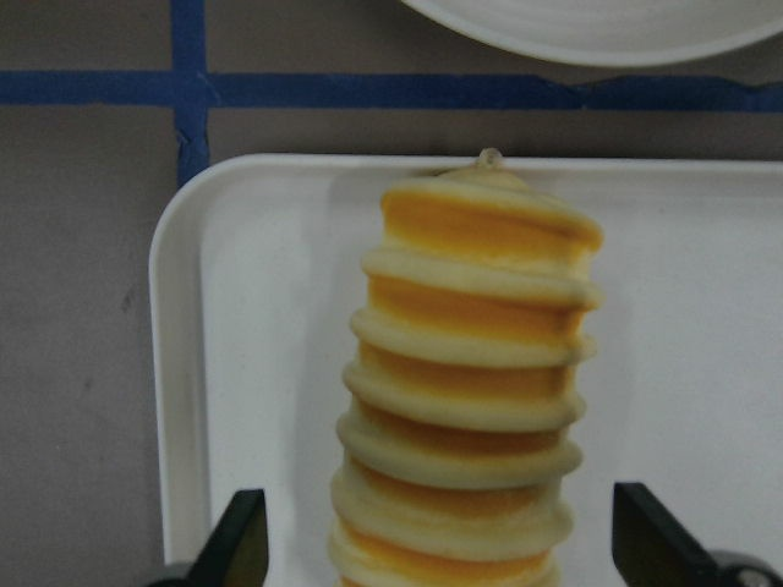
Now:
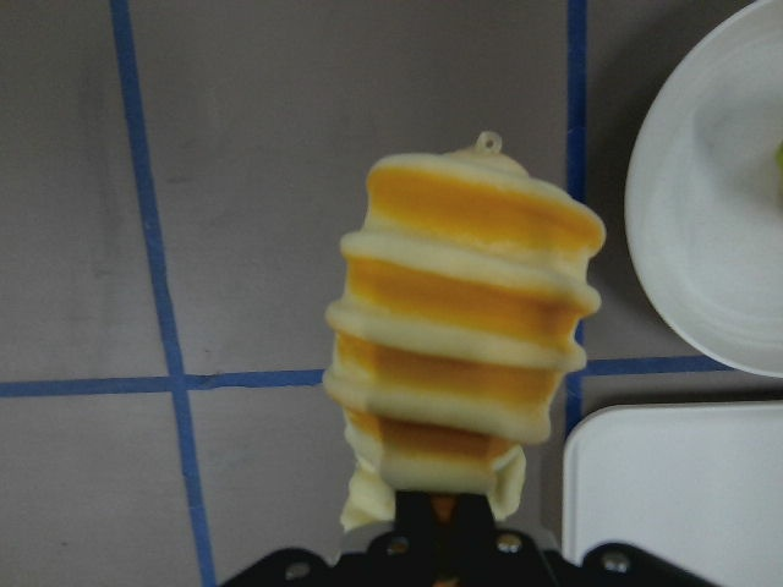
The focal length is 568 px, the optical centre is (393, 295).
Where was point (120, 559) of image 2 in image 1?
out of view
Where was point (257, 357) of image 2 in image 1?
out of view
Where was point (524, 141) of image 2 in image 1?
out of view
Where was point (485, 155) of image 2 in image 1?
moved
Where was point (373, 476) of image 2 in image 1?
moved
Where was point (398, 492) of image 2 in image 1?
on the gripper
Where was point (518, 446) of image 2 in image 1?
moved
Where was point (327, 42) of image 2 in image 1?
out of view
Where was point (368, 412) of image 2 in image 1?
moved
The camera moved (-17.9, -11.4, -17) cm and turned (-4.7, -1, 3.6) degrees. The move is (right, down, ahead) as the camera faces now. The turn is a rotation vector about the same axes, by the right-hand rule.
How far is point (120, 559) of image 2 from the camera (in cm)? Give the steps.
Same point in image 1: out of view, so can't triangulate
Depth: about 37.5 cm
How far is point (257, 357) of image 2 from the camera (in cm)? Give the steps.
Same point in image 1: out of view, so can't triangulate
Depth: about 33.7 cm
